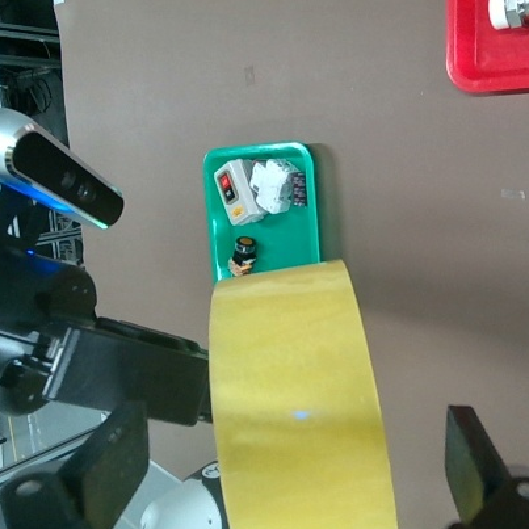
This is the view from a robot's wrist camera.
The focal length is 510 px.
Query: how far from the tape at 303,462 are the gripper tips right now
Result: About 0.017 meters
